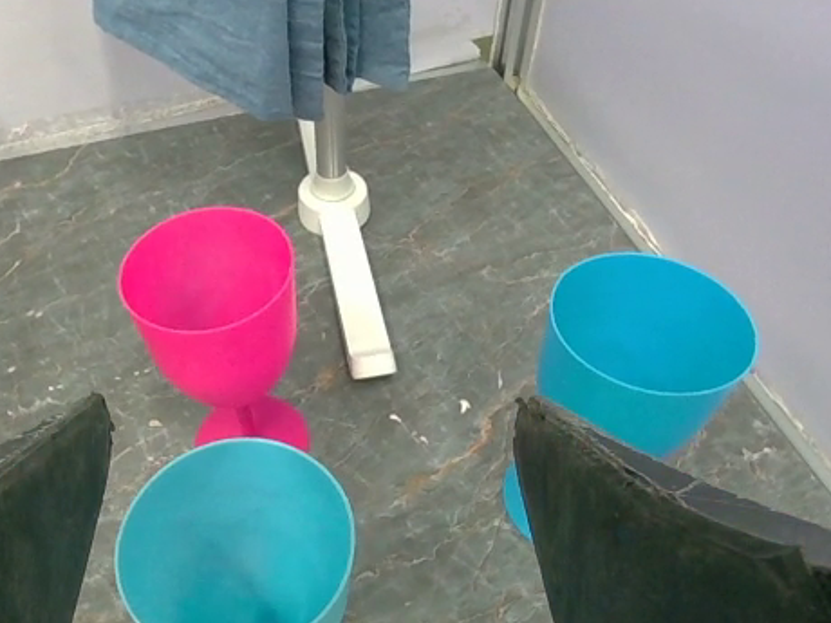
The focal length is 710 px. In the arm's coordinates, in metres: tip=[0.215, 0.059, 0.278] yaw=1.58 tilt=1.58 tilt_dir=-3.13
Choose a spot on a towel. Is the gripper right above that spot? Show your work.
Towel: pixel (271, 2)
Going straight down, the gripper lands at: (333, 611)
Offset right in the picture ≈ -0.024 m
Offset up in the picture ≈ 0.279 m
Picture right, in the arm's axes = (cos(yaw), sin(yaw)) = (cos(1.58), sin(1.58)) = (-0.009, 1.000)
Picture up, in the arm's axes = (-sin(yaw), cos(yaw)) = (-1.000, -0.009)
Move = offset right · picture right + offset up · picture up = -0.024 · (-0.009, 1.000) + 0.279 · (-1.000, -0.009) = (-0.279, -0.027) m
Goal = tip + move = (0.215, 0.059) + (-0.279, -0.027) = (-0.064, 0.032) m
Distance to move = √((-0.279)² + (-0.027)²) = 0.280 m
Lined up (within 0.02 m)? 0.280 ≥ 0.02, so no
